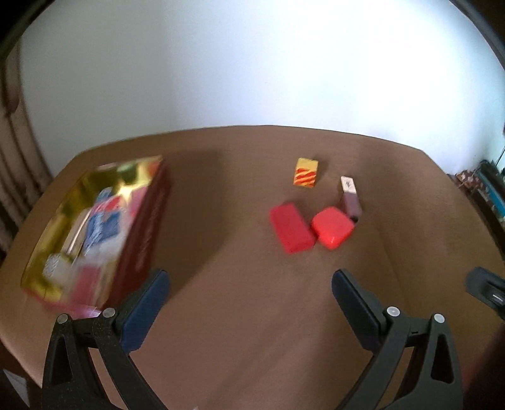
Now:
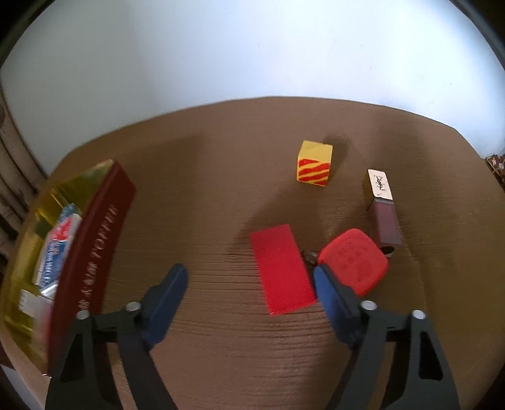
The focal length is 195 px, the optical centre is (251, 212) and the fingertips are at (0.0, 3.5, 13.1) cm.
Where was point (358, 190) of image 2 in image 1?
[334, 190]
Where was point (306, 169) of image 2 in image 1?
[300, 175]
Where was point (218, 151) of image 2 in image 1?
[234, 162]
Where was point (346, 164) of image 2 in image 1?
[327, 173]
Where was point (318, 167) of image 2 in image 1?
[308, 174]
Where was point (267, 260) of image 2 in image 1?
[280, 221]
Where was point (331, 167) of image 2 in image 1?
[317, 175]
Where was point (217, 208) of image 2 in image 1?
[239, 198]
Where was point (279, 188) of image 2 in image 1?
[281, 188]
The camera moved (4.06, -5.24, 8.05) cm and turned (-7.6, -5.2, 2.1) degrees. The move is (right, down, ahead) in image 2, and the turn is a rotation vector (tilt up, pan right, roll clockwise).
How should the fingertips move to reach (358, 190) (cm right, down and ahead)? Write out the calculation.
In image 1: (334, 190)
Lens distortion: noticeable, but triangulation still works here
Without the rotation = (334, 190) rotated by (7.6, 5.2, -2.1) degrees = (357, 158)
Shift in y = 158 - 190 = -32 px
Pixels from centre = 158 - 212 = -54 px
Depth = (focal length × move down - pixels from centre × move ahead) / shift = (195 × (-5.24) - (-54) × 8.05) / (-32) = (-1021.8 - (-434.7)) / (-32) = -587.1 / (-32) = 18.3 cm
Right of the camera ≈ 11.2 cm
Down from the camera ≈ -2.3 cm
Offset = (right, down, depth) - fingertips = (11.2, -2.3, 18.3) - (0.0, 3.5, 13.1) = (11.2, -5.8, 5.2) cm
If I closed now, would that point be between the fingertips? no
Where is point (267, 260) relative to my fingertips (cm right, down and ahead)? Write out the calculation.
In image 1: (280, 221)
Lens distortion: small
Without the rotation = (280, 221) rotated by (7.6, 5.2, -2.1) degrees = (298, 194)
Shift in y = 194 - 260 = -66 px
Pixels from centre = 194 - 212 = -18 px
Depth = (focal length × move down - pixels from centre × move ahead) / shift = (195 × (-5.24) - (-18) × 8.05) / (-66) = (-1021.8 - (-144.9)) / (-66) = -876.9 / (-66) = 13.3 cm
Right of the camera = (x - centre x) × depth / focal length = (267 - 251) × 13.3 / 195 = 1.1 cm
Down from the camera = (y - centre y) × depth / focal length = (260 - 212) × 13.3 / 195 = 3.3 cm
Offset = (right, down, depth) - fingertips = (1.1, 3.3, 13.3) - (0.0, 3.5, 13.1) = (1.1, -0.2, 0.2) cm
If I closed now, would that point be between the fingertips? yes
